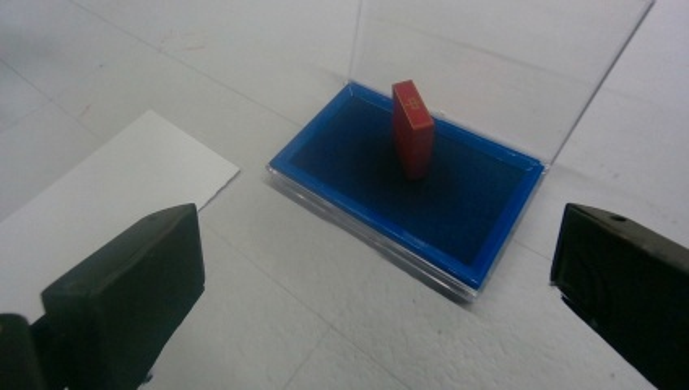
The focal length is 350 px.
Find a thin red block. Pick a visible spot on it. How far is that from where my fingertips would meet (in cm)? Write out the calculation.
Where the fingertips would meet: pixel (371, 215), depth ~ 11.2 cm
Thin red block: pixel (411, 121), depth ~ 16.1 cm
Ahead = object depth - fingertip depth = 16.1 - 11.2 = 4.9 cm
Right of the fingertips ~ 2.2 cm
Down from the fingertips ~ -4.0 cm
Straight-line distance = sqrt(ahead**2 + right**2 + down**2) = sqrt(4.9**2 + 2.2**2 + (-4.0)**2) = 6.7 cm
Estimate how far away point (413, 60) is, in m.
0.253
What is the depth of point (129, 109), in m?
0.276
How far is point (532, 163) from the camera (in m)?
0.191
